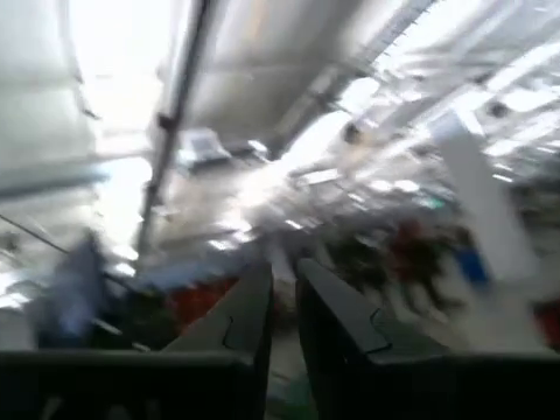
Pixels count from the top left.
Checking: how far is the spot at pixel (20, 264) from my camera right now? Reply in plain English.
=> The spot at pixel (20, 264) lies at roughly 3.7 metres from the camera.
Checking: how far is the spot at pixel (53, 167) from my camera right now? Reply in plain English.
=> The spot at pixel (53, 167) lies at roughly 2.8 metres from the camera.
Checking: how far is the spot at pixel (205, 165) from my camera right now? Reply in plain English.
=> The spot at pixel (205, 165) lies at roughly 3.3 metres from the camera.
Checking: how far is the spot at pixel (401, 288) from my camera right now? Reply in plain English.
=> The spot at pixel (401, 288) lies at roughly 4.4 metres from the camera.
